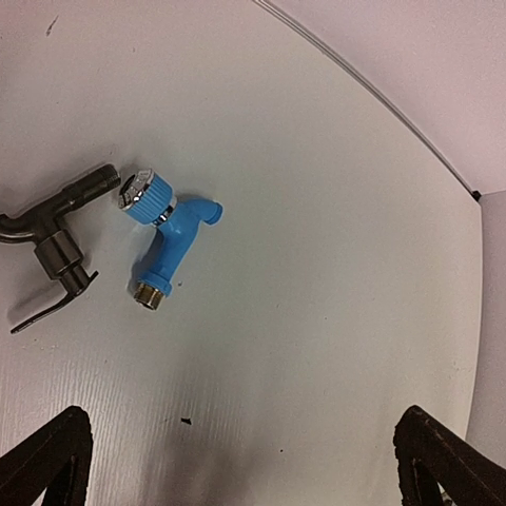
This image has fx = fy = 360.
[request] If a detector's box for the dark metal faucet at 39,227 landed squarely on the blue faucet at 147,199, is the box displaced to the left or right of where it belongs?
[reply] right
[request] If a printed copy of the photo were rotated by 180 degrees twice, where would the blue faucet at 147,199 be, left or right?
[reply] left
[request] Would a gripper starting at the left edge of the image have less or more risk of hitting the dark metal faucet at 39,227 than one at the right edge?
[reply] more
